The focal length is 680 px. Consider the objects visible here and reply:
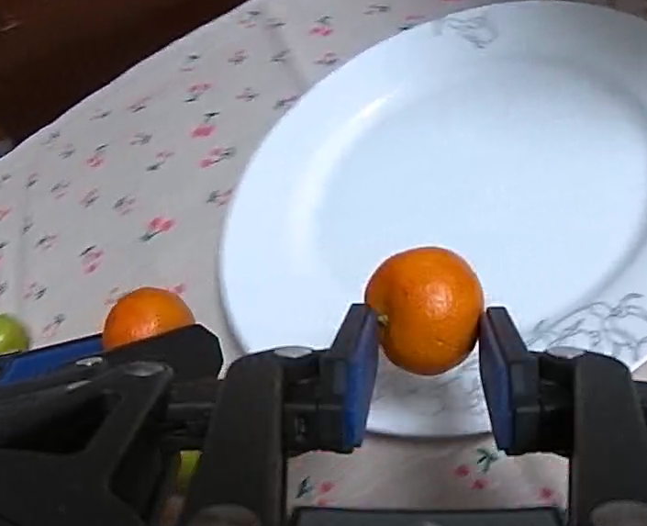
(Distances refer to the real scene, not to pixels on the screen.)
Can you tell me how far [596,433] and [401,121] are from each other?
23.5 centimetres

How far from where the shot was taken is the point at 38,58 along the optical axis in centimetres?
46.5

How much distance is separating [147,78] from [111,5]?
0.074 metres

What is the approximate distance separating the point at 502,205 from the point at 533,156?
0.083 ft

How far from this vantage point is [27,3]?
43.0 cm

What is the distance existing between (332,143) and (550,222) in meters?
0.109

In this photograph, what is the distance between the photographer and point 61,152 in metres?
0.412

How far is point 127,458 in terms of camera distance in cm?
7.6

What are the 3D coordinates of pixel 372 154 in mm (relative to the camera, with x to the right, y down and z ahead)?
(21, -46, 290)

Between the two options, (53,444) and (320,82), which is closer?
(53,444)

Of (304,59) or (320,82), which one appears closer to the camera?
(320,82)

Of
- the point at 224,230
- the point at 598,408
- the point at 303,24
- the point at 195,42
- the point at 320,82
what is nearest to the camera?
the point at 598,408

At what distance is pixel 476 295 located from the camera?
0.499 feet

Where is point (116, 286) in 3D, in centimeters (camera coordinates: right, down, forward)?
(-9.9, 1.3, 31.8)

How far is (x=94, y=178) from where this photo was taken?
38.1cm

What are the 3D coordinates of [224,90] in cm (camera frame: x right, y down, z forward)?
(-5.7, -9.5, 37.5)

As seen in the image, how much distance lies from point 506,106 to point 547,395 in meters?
0.197

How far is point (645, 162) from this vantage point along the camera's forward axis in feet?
0.734

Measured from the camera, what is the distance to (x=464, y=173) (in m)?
0.262

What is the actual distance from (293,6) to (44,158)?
0.617 ft

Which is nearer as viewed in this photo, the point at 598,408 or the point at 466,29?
the point at 598,408

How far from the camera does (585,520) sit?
5.9 cm

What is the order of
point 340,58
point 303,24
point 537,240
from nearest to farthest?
1. point 537,240
2. point 340,58
3. point 303,24
